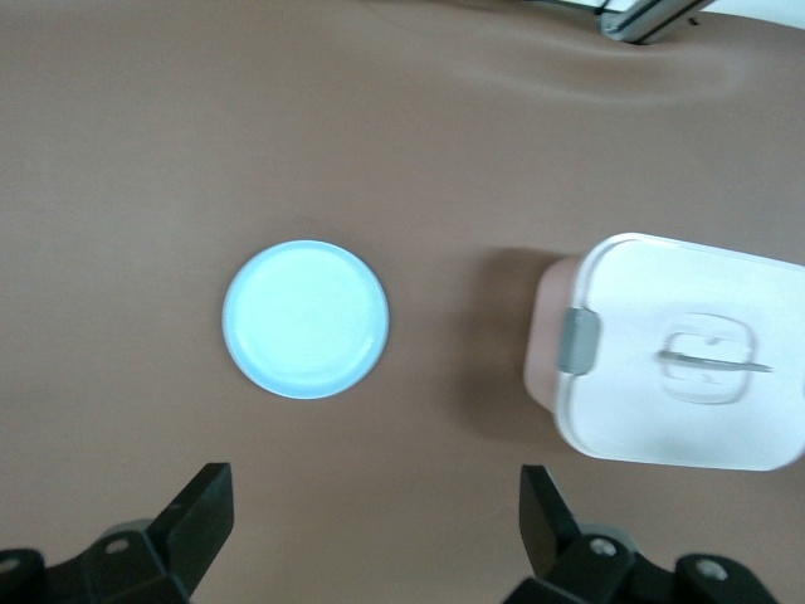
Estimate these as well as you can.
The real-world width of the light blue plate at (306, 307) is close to 190 mm.
